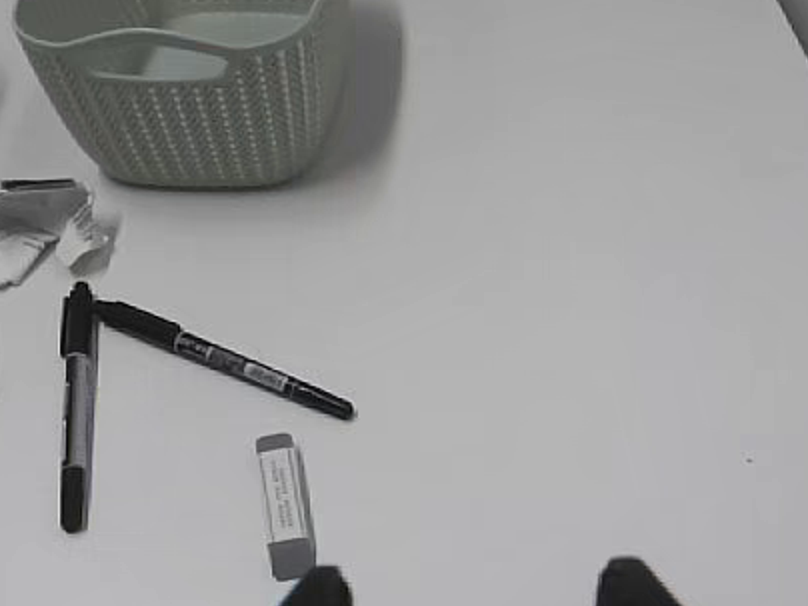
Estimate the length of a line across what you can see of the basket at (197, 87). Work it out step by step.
Physical size ≈ 14.4 cm
Edges: (45, 87), (341, 87)
Size in the image = 341 - 45 = 296 px
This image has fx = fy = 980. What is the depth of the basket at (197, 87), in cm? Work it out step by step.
Distance = focal length * physical size / size in the image = 980 * 14.4 / 296 = 47.7 cm
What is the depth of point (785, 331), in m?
0.47
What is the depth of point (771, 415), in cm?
43.5
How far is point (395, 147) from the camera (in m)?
0.55
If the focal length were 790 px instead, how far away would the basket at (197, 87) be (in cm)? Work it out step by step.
Distance = focal length * physical size / size in the image = 790 * 14.4 / 296 = 38.4 cm
